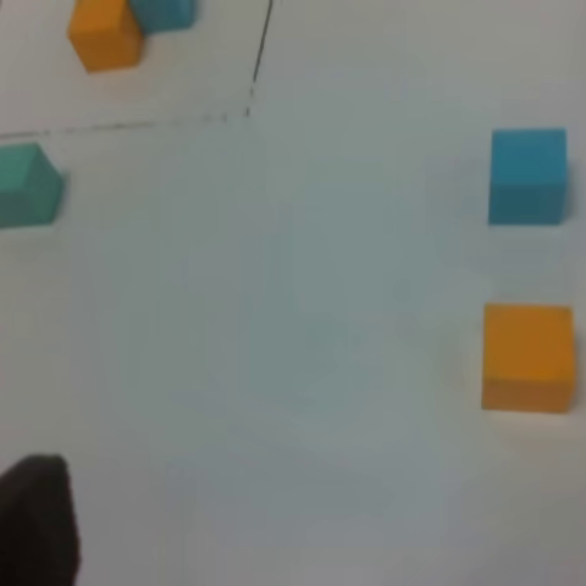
### what depth is the orange block at (528, 357) at
34.3 centimeters.

### what depth is the blue block at (528, 177) at
40.0 centimeters.

### How far to the left or right of where the gripper is pointing is the orange block at (528, 357)?
Right: 10.5 centimeters.

### Side offset from my fingertips to the blue block at (528, 177)?
Right: 12.4 centimeters.

